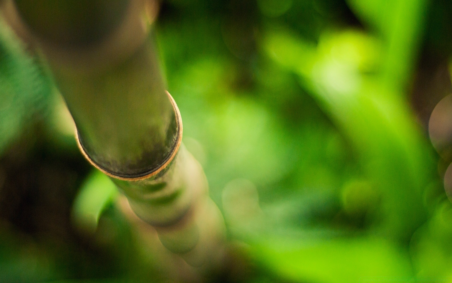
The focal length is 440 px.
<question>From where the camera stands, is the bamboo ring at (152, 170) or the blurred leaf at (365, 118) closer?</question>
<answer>The bamboo ring.</answer>
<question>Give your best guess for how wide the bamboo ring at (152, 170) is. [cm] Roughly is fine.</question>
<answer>3 centimetres.</answer>
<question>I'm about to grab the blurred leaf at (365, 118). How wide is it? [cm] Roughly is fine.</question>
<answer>4 centimetres.</answer>
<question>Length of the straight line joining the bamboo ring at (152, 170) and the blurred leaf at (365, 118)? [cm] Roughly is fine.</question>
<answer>16 centimetres.</answer>
